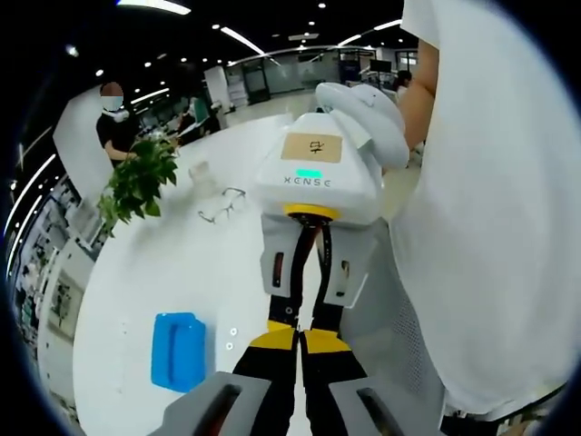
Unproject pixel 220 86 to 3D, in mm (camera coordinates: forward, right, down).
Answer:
(4095, -2447, -4550)

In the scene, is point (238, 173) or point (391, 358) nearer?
point (391, 358)

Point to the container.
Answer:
(179, 349)

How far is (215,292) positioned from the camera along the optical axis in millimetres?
403

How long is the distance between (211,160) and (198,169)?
43.8cm

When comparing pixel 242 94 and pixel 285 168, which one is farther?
pixel 242 94

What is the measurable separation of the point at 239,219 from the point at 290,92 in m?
6.59

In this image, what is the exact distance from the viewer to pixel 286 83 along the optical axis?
15.776ft

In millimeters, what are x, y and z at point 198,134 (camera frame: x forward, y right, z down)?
(1388, -936, -931)

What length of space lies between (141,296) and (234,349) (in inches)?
14.75

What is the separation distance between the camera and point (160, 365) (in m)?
0.26

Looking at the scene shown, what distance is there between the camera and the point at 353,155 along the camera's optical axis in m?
0.07

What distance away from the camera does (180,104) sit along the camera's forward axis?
11.745 ft

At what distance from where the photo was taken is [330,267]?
0.13m

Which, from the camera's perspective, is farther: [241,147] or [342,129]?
[241,147]

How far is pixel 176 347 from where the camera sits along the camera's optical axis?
12.33 inches

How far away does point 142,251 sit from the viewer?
541mm

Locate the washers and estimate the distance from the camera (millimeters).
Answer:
[233,331], 336 millimeters

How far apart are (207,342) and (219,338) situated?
0.104ft
